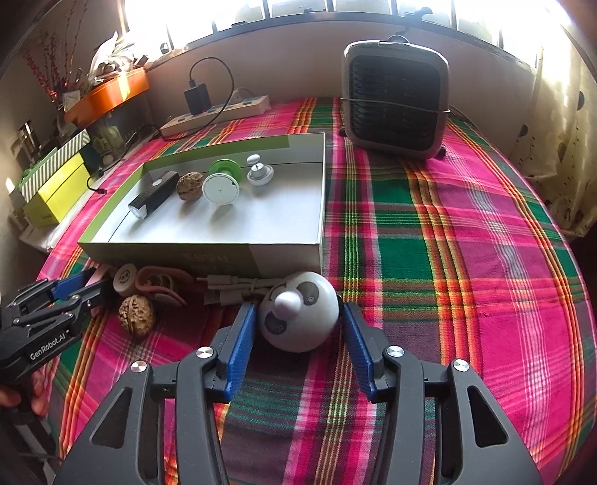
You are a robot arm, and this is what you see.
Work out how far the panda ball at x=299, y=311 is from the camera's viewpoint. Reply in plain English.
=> Around 4.2 in.
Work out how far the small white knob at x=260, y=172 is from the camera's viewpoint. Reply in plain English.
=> Around 7.9 in.
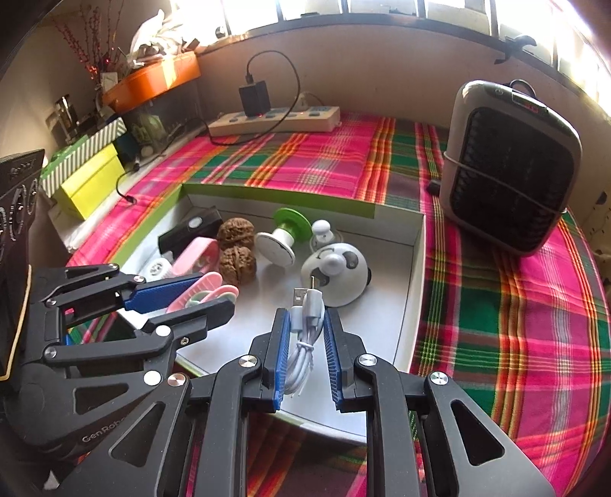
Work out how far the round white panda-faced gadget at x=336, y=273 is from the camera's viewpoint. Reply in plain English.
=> Around 5.6 in.
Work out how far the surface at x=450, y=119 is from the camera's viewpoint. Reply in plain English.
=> Around 12.6 in.
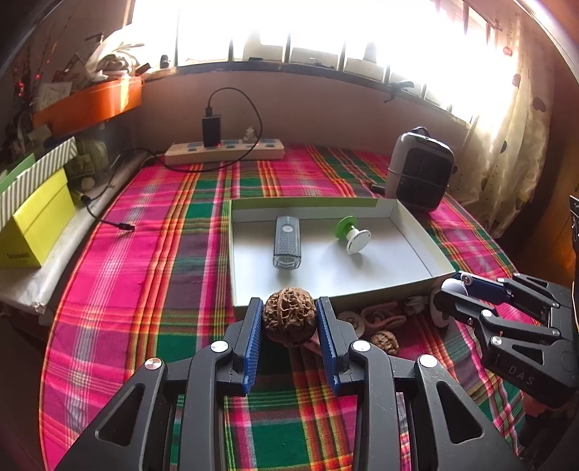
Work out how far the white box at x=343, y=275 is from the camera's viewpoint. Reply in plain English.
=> Around 9.0 in.
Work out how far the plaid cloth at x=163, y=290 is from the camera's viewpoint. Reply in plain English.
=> Around 7.5 in.
